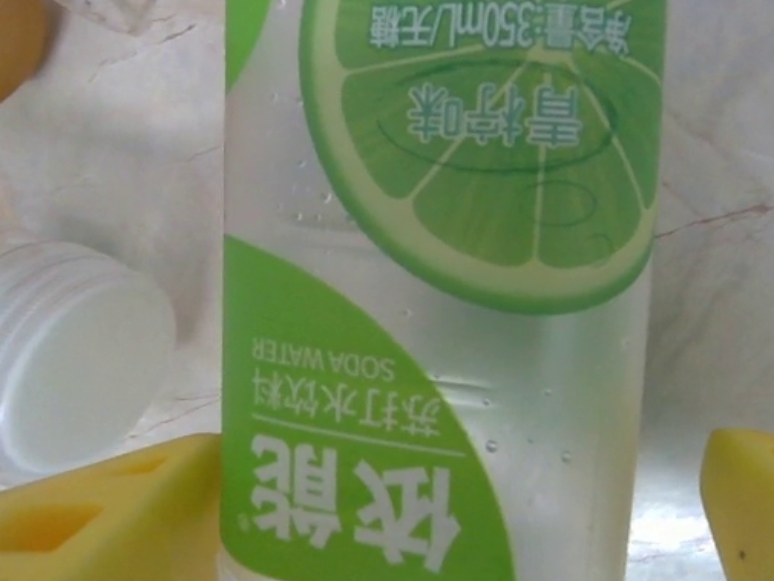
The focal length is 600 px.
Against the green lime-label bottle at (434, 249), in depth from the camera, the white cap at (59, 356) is farther.
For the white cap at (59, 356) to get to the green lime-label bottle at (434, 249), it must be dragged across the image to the right.
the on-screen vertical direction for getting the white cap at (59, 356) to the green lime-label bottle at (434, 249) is up
